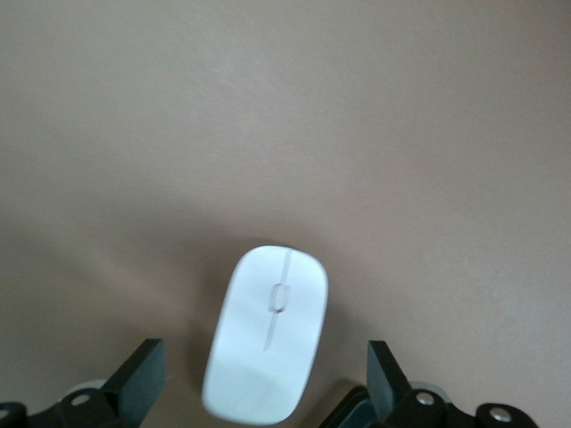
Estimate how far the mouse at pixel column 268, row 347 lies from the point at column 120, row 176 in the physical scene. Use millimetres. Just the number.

134

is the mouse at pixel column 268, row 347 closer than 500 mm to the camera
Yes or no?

Yes.

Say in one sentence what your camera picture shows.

The picture shows a white computer mouse on a plain beige-grey surface, with the dark fingers of a gripper at the bottom edge.

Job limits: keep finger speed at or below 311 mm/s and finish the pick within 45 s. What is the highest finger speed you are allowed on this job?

The highest finger speed allowed is 311 mm/s.

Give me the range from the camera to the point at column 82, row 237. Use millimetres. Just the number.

207

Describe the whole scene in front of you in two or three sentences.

A white computer mouse with a scroll wheel lies on a plain, beige-grey surface. Two dark gripper fingers reach in from the bottom of the view, one on either side of the mouse. The rest of the surface is empty, with soft shadows around the mouse and fingers.

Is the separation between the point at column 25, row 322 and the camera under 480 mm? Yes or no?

Yes.

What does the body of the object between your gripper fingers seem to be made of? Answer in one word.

Plastic

